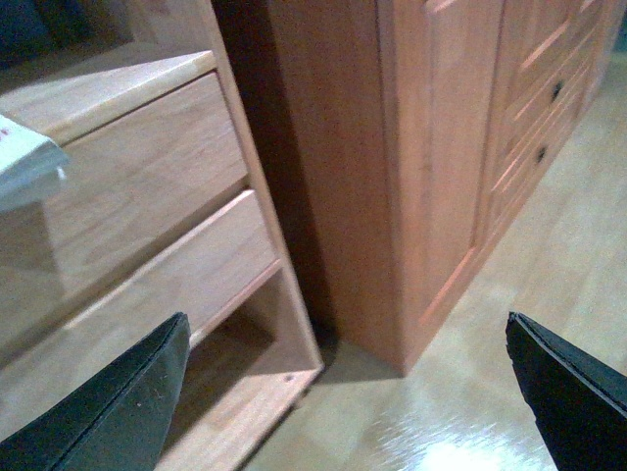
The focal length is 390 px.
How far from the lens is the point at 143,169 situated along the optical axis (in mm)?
394

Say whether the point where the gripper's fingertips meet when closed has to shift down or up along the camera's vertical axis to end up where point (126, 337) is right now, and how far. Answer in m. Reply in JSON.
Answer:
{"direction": "down", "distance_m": 0.092}

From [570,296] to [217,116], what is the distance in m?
0.889

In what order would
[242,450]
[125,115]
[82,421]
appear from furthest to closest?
[242,450] → [125,115] → [82,421]

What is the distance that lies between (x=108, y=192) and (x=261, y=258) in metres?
0.249

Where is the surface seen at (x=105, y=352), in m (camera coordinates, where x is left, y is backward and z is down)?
(0.238, -0.442, 0.129)

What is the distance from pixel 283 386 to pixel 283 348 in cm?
8.8

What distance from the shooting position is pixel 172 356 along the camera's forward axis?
0.297ft

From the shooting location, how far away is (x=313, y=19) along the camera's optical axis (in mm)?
426

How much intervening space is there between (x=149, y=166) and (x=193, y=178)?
0.180 ft

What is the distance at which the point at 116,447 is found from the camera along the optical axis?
0.071m

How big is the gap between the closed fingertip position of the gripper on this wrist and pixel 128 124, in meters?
0.350

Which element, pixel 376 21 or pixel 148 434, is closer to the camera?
pixel 148 434

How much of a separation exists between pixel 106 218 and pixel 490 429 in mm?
725

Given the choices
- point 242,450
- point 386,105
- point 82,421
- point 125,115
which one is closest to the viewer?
point 82,421

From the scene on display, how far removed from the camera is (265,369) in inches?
32.61

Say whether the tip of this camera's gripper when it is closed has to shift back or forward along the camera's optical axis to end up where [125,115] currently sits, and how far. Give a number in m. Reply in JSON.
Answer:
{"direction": "forward", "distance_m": 0.265}

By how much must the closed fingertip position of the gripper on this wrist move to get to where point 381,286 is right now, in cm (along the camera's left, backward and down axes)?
(-10.8, -56.5, 5.6)

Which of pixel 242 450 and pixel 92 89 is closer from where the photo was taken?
pixel 92 89

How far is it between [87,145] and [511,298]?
91.1cm

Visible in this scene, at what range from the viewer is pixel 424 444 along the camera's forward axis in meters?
0.709

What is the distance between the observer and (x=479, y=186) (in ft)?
2.485

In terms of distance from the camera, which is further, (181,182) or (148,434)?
(181,182)

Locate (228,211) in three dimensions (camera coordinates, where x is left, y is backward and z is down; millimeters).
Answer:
(109, -501, -36)

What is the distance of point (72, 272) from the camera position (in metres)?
0.379

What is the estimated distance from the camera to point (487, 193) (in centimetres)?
80.9

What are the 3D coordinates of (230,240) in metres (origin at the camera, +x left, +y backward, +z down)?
(0.111, -0.521, 0.001)
